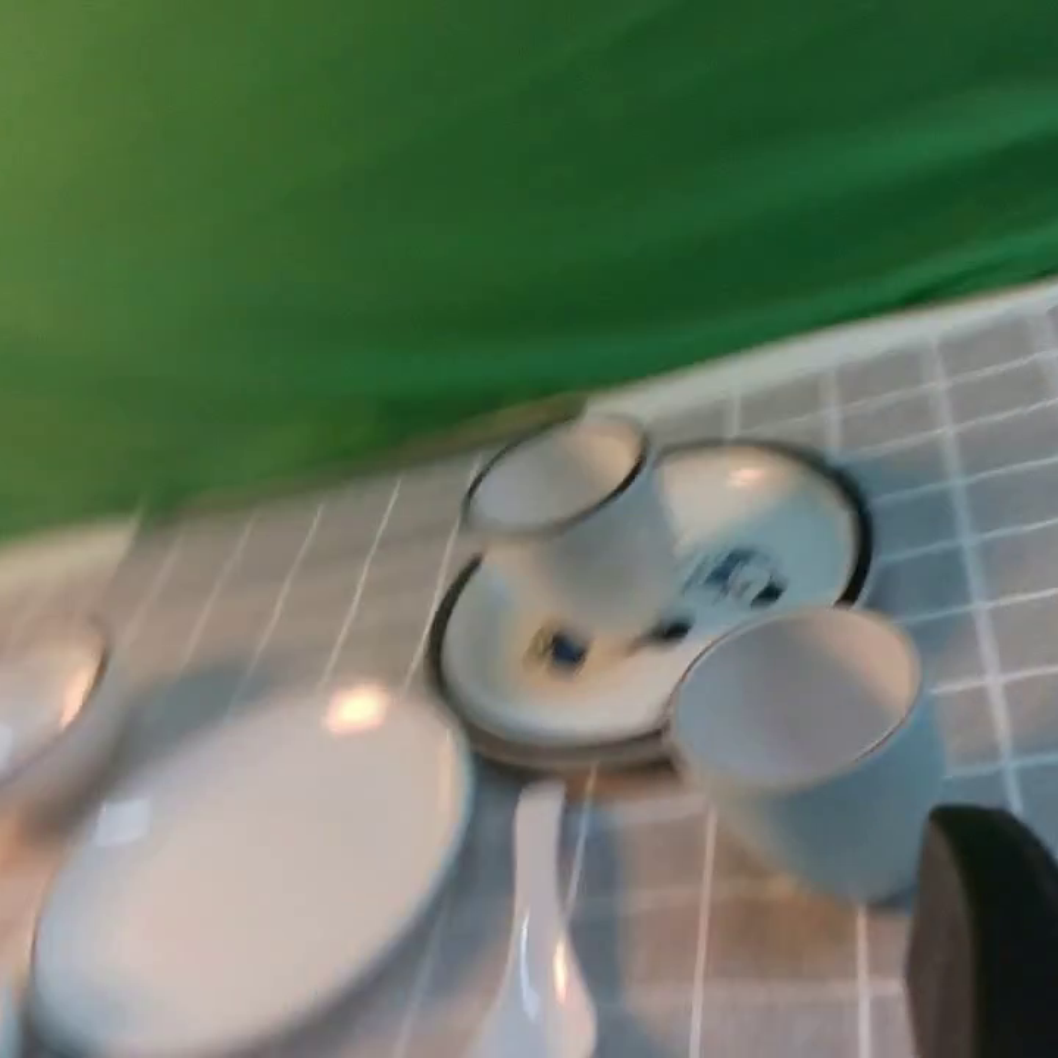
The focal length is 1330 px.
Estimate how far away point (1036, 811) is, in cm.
40.3
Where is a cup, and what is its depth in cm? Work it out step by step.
Pixel: (804, 714)
Edge pixels: (673, 700), (943, 781)
Size in pixels = √((943 - 673)² + (781 - 700)²) = 282 px
Actual size ≈ 8.2 cm
Depth = focal length × actual size / size in pixels = 1330 × 8.2 / 282 = 38.7 cm
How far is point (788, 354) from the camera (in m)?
0.614
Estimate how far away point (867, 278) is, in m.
0.662
